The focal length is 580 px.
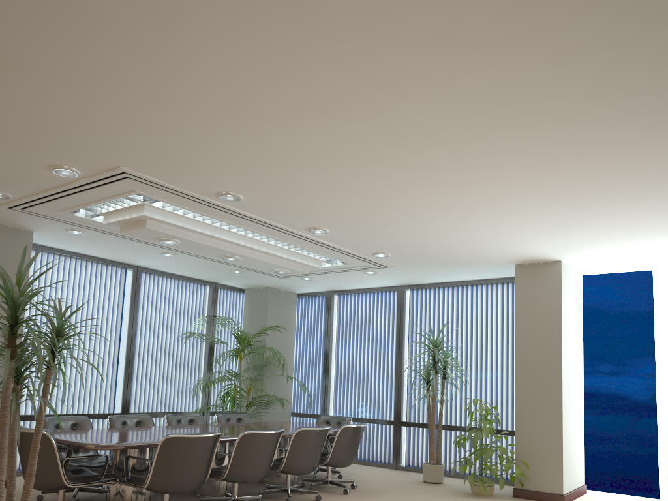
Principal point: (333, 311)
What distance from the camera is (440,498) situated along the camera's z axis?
7123 millimetres

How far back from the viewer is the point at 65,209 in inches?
237

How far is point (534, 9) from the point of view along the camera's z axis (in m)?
2.56

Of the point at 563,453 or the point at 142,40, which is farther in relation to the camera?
the point at 563,453

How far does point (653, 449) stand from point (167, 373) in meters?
28.8

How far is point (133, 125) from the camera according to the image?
3.92 m

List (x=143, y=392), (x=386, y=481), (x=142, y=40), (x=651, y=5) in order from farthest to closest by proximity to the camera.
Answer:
(x=143, y=392), (x=386, y=481), (x=142, y=40), (x=651, y=5)

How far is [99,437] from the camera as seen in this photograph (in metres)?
5.50

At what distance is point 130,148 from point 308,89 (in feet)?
5.56

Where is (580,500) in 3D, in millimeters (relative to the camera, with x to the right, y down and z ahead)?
(3151, 2411, 7340)

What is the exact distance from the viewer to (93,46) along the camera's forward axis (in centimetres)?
299

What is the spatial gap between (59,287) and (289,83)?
19.8 ft

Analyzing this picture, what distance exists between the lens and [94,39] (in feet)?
9.60

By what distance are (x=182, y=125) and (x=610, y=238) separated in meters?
4.70

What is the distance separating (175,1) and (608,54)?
2113 millimetres

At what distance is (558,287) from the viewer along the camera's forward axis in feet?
24.2

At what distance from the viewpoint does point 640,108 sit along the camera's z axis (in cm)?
340

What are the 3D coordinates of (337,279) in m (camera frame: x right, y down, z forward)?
(0.06, -0.53, 9.41)

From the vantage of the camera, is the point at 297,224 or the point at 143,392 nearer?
the point at 297,224

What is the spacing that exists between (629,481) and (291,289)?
27000mm

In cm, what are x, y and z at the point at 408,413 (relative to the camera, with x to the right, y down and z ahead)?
(122, 168, 950)

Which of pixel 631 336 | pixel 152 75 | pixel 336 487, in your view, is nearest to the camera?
pixel 152 75

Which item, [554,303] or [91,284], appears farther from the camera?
[91,284]
